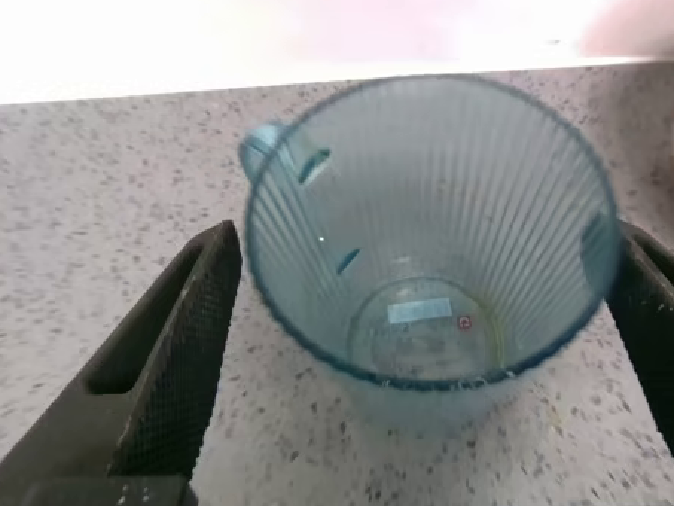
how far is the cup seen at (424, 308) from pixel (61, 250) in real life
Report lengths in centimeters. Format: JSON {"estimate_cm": 18.6}
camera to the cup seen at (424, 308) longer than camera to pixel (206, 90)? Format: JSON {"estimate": false}
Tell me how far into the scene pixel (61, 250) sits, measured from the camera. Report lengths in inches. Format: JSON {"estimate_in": 10.1}
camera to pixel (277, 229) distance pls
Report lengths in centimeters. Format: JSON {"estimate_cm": 12.5}
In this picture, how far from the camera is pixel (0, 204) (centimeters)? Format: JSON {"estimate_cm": 27.8}
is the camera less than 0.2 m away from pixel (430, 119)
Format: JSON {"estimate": true}
